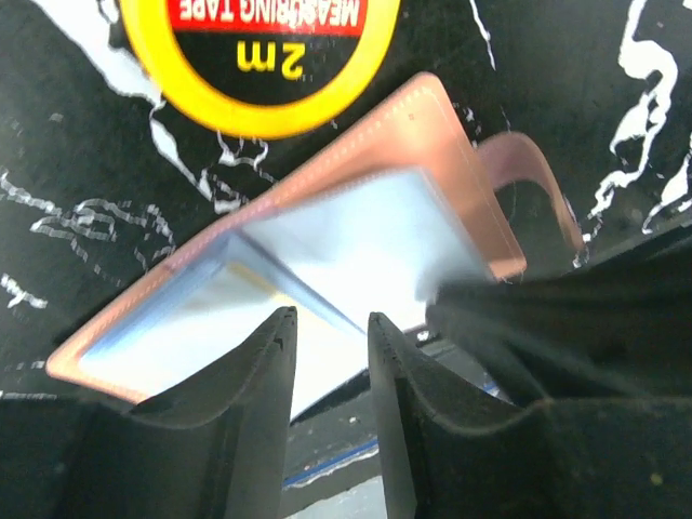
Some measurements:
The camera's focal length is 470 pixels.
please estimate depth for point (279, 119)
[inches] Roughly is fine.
About 4 inches.
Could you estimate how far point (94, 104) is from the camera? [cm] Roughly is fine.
About 11 centimeters.
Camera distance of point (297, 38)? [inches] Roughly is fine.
About 4 inches.
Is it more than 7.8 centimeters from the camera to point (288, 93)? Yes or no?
Yes.
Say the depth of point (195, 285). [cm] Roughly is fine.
About 15 centimeters.
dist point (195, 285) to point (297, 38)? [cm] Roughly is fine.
About 9 centimeters.
